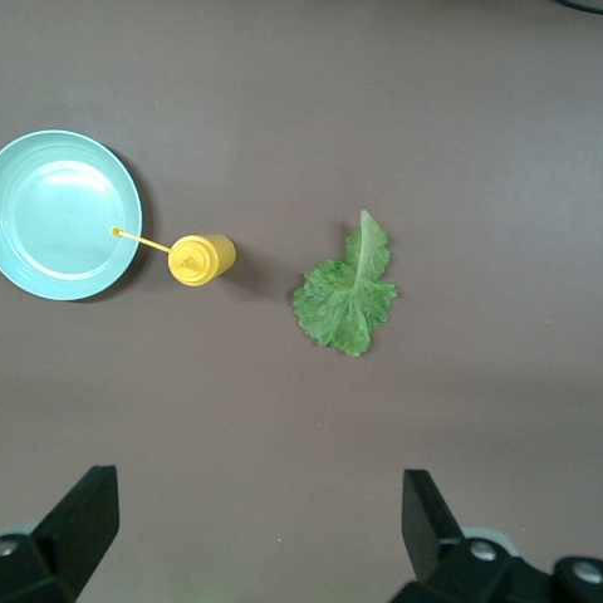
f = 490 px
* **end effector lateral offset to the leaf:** Right by 7.0cm.
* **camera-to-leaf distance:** 59.2cm.
